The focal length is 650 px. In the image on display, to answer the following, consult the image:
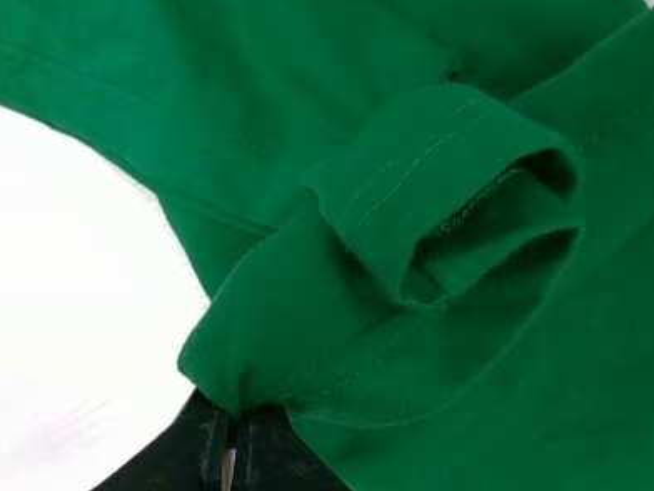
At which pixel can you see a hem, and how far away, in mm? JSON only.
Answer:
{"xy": [234, 389], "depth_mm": 119}

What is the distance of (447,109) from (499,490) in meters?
0.136

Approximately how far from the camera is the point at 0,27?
23.2 centimetres

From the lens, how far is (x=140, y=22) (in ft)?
0.715

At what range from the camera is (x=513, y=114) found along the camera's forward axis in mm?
114

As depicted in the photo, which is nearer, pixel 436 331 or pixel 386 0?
pixel 436 331

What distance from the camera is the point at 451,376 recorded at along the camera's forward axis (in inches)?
4.95

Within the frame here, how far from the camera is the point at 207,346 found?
0.124m

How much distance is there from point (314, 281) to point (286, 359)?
0.052 ft

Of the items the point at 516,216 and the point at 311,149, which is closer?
the point at 516,216

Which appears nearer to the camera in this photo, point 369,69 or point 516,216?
point 516,216

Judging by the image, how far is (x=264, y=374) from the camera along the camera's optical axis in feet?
0.393

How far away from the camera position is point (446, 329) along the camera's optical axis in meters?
0.126

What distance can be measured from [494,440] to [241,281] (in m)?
0.115

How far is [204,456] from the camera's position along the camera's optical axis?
3.61 inches

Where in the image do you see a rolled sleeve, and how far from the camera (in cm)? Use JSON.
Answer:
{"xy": [451, 207], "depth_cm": 10.8}

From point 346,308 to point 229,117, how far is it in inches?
4.10

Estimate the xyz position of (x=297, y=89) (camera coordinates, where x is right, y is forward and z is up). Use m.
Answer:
(-0.009, 0.208, 0.048)

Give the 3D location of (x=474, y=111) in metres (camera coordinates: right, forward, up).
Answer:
(0.025, 0.117, 0.023)
